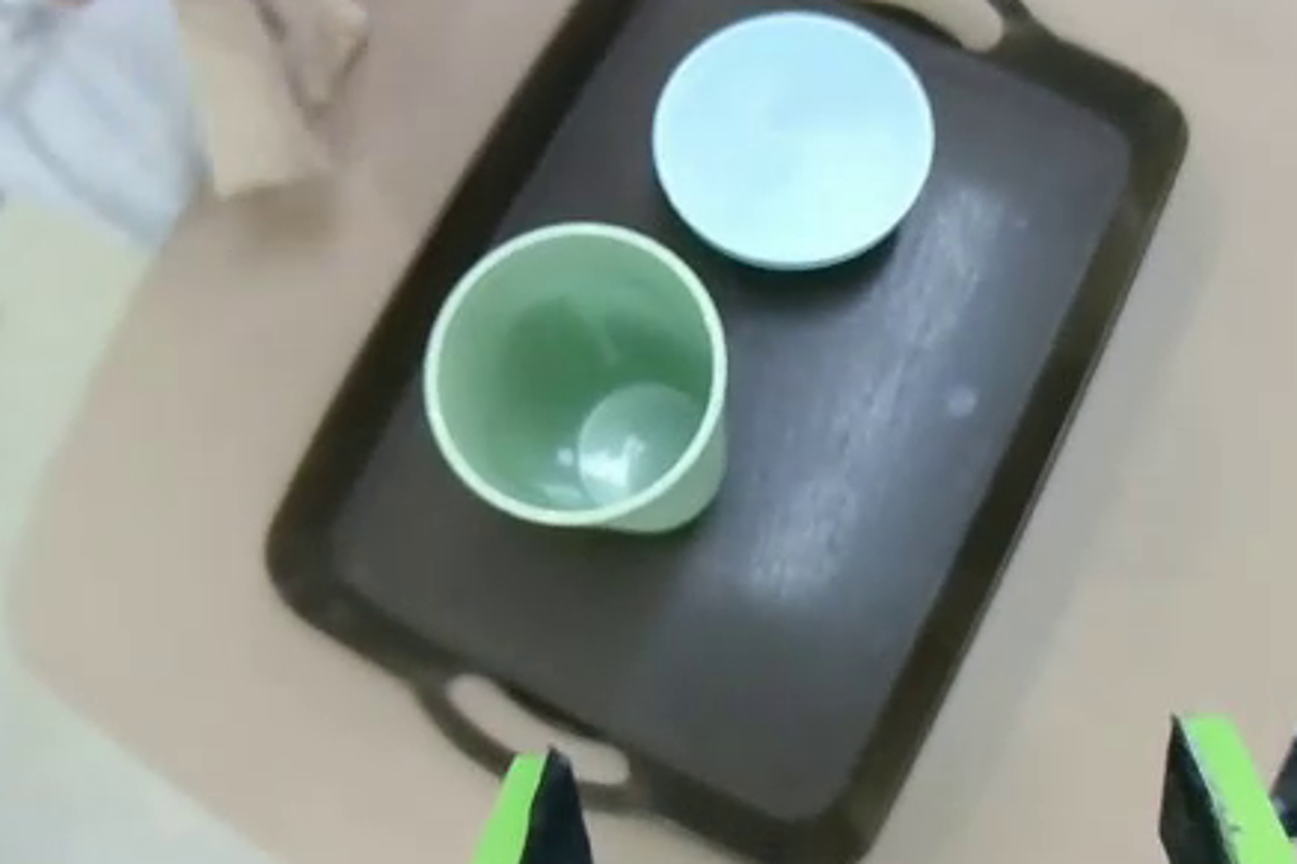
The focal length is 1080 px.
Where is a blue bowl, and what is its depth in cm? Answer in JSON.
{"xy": [790, 138], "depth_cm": 43.3}
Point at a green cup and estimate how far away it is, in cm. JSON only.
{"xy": [580, 384], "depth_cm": 42.4}
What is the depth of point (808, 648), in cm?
44.3
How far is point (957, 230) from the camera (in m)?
0.479
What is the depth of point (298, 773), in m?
0.433
